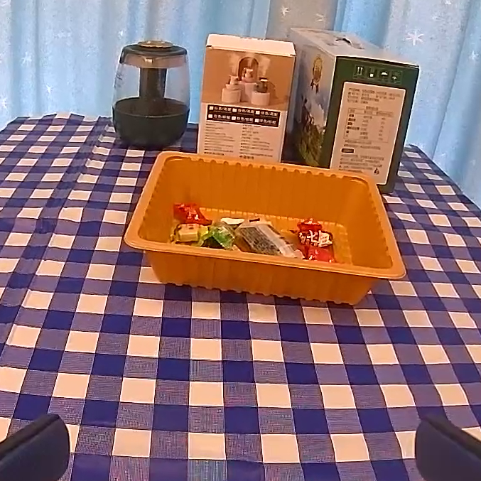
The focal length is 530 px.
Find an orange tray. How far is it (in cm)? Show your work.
Pixel: (187, 266)
Endpoints: (134, 212), (397, 245)
Apparent span = sqrt((397 - 134)^2 + (245 - 212)^2) = 265 px
Actual span ≈ 27.4 cm
Depth = focal length * actual span / apparent span = 530 * 27.4 / 265 = 54.8 cm
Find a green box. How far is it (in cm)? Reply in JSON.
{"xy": [354, 108], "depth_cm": 69.3}
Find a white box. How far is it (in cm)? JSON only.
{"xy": [249, 106], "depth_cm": 76.4}
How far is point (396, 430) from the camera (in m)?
0.416
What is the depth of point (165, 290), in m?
0.537
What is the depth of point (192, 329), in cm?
49.3
